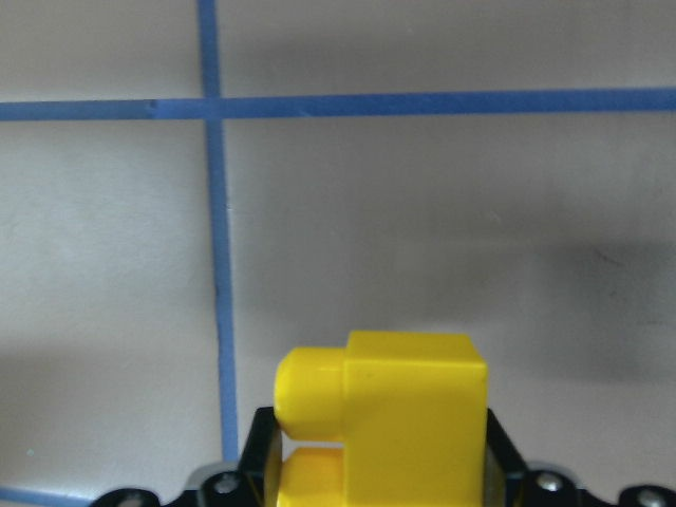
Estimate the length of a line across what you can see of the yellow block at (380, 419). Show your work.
Physical size ≈ 5.6 cm
Edges: (278, 419), (485, 419)
Apparent size = 485 - 278 = 207 px
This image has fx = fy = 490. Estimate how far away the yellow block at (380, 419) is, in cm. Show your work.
Depth = focal length × physical size / apparent size = 490 × 5.6 / 207 = 13.3 cm
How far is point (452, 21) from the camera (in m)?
0.221
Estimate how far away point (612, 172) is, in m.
0.221
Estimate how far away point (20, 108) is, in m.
0.264
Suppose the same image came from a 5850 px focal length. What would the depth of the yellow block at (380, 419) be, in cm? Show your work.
Depth = focal length × physical size / apparent size = 5850 × 5.6 / 207 = 158.3 cm
